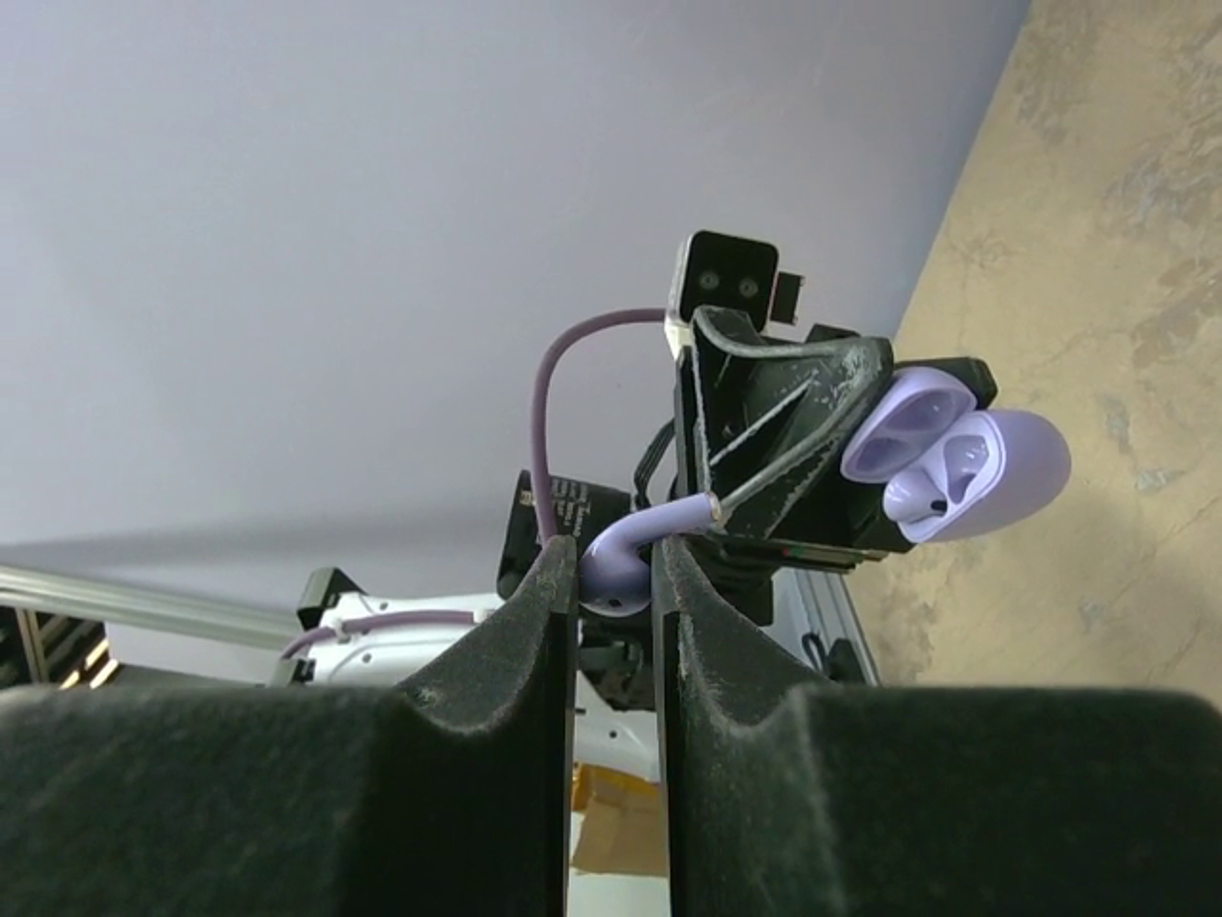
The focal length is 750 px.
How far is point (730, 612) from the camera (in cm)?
10.0
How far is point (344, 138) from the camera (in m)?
0.614
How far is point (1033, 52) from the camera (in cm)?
50.4
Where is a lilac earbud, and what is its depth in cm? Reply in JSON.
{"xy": [613, 577], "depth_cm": 14.5}
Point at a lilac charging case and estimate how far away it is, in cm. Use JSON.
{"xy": [999, 467], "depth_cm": 17.6}
